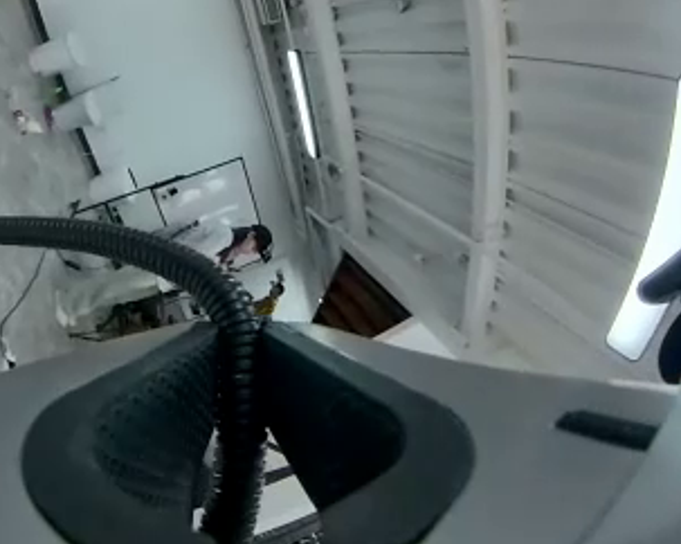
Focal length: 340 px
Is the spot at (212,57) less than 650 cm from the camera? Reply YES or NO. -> YES
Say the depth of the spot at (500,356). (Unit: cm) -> The depth is 261.2 cm.
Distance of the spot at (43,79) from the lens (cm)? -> The spot at (43,79) sits about 210.4 cm away.
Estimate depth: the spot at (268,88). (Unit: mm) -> About 3561 mm.
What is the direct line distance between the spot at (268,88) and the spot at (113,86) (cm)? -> approx 187.1 cm
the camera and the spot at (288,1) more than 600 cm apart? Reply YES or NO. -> NO
